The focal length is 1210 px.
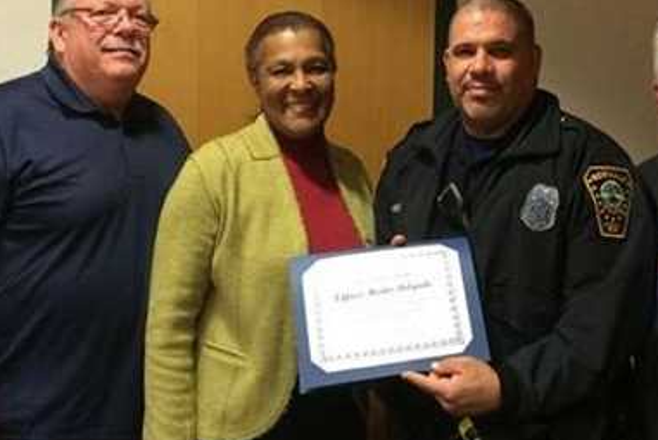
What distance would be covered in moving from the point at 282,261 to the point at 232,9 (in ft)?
2.89

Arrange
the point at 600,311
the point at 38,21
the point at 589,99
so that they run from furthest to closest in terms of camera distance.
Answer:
the point at 589,99 → the point at 38,21 → the point at 600,311

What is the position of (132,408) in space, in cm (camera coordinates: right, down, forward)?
(-33, 32, 204)

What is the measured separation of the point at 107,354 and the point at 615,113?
5.01 feet

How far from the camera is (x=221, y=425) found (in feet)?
6.45

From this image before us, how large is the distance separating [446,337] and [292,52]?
53cm

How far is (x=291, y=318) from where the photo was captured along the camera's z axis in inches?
77.2

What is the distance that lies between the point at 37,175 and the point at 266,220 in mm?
379

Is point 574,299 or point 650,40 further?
point 650,40

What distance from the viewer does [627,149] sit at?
2997mm

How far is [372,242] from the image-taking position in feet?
6.77

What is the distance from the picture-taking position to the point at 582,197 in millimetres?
1859

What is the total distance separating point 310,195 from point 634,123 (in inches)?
49.9

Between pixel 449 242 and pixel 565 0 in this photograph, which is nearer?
pixel 449 242

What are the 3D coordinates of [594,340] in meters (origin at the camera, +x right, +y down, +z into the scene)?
(0.39, 0.18, 1.78)

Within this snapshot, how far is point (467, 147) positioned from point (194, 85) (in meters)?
0.86

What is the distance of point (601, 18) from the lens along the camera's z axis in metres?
2.95

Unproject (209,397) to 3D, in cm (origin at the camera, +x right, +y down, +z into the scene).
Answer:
(-20, 29, 197)

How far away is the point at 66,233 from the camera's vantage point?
196 cm

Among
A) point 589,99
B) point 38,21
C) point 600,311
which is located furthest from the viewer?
point 589,99

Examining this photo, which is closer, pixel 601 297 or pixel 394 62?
pixel 601 297

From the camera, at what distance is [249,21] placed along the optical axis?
2.66 meters

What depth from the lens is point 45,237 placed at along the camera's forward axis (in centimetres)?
195
